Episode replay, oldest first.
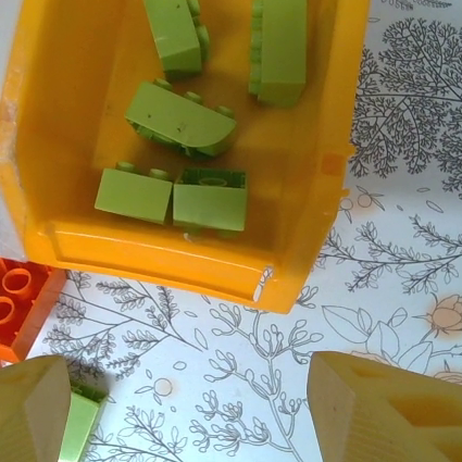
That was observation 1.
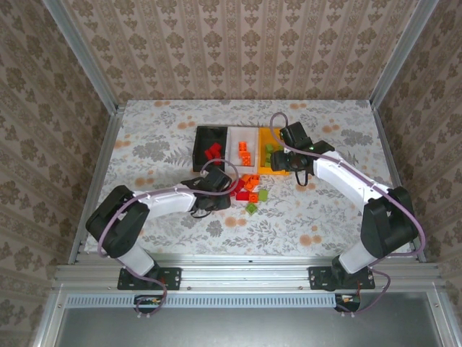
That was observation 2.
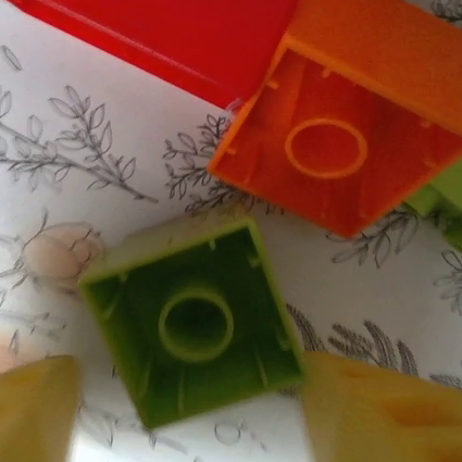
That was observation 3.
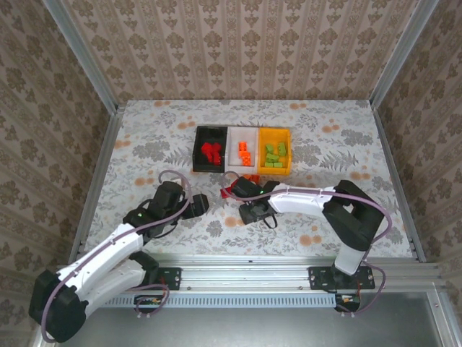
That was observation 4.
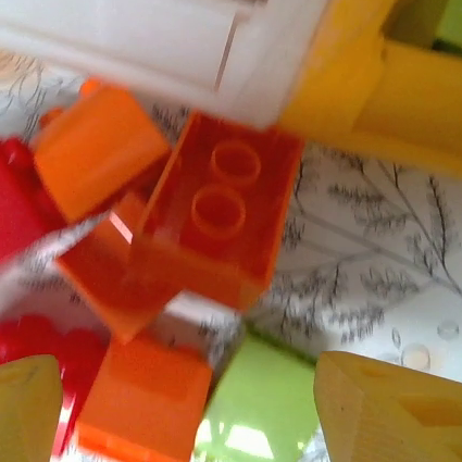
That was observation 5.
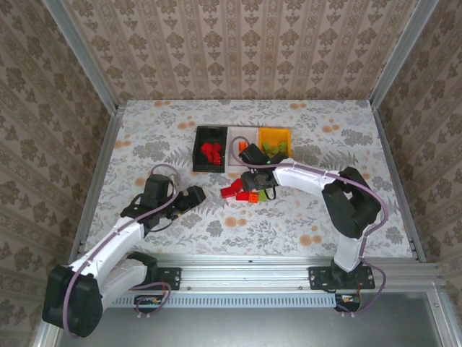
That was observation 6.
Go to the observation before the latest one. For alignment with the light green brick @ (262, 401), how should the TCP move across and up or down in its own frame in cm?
right by 2.2 / down by 3.0
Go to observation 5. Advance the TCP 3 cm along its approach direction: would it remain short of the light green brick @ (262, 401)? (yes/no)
no
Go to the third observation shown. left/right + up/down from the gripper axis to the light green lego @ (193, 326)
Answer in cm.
right by 0.1 / up by 1.5
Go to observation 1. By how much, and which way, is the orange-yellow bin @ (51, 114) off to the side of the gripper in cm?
left by 5.3
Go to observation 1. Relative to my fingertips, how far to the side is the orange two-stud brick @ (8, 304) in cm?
left by 8.1
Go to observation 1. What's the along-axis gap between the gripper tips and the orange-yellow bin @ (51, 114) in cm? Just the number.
10.1
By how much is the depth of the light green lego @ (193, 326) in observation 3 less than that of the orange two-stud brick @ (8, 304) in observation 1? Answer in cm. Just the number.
11.0
